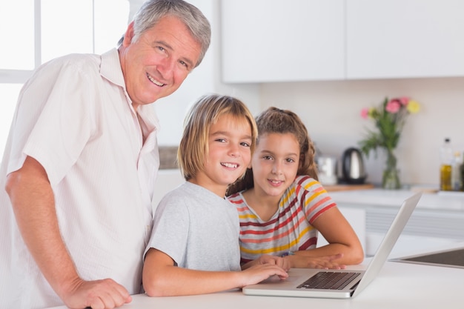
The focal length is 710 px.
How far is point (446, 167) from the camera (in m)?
3.975
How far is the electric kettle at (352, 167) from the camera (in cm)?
429.7
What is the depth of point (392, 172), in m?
4.215
